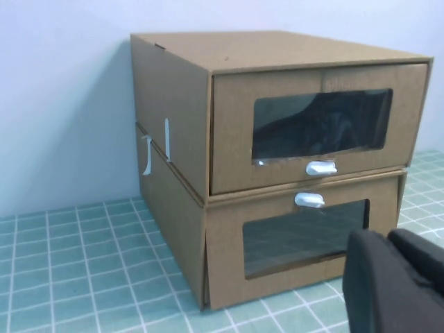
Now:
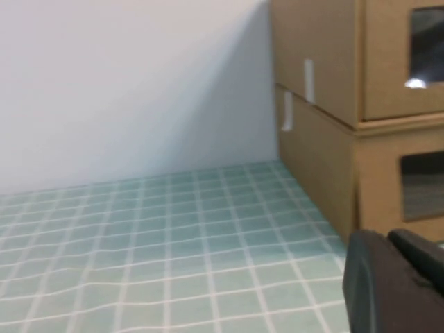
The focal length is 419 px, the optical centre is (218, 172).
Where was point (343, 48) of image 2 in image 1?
[194, 124]
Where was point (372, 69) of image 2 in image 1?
[220, 149]
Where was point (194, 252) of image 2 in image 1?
[40, 321]
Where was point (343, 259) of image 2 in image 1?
[191, 318]
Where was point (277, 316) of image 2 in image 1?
out of view
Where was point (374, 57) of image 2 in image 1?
[221, 139]
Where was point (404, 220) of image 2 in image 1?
[246, 277]
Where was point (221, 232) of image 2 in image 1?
[72, 293]
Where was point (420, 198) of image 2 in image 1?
[261, 259]
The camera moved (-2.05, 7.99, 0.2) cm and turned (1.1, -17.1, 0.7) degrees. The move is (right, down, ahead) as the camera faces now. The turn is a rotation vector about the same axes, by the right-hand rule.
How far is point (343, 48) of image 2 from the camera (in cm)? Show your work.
Match in image 1: (194, 124)
Lens distortion: small
Without the rotation = (194, 124) rotated by (-1.1, 17.1, -0.7) degrees = (320, 130)
Parallax in y = 130 - 48 = 82 px
Pixels from centre = 130 - 172 = -42 px
Depth = (focal length * move down - pixels from centre * move ahead) / parallax = (419 * 7.99 - (-42) * 0.2) / 82 = (3347.81 - (-8.4)) / 82 = 3356.21 / 82 = 40.9 cm
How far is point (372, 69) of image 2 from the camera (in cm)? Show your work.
Match in image 1: (220, 149)
Lens distortion: small
Without the rotation = (220, 149) rotated by (-1.1, 17.1, -0.7) degrees = (349, 155)
Parallax in y = 155 - 69 = 86 px
Pixels from centre = 155 - 172 = -17 px
Depth = (focal length * move down - pixels from centre * move ahead) / parallax = (419 * 7.99 - (-17) * 0.2) / 86 = (3347.81 - (-3.4)) / 86 = 3351.21 / 86 = 39.0 cm
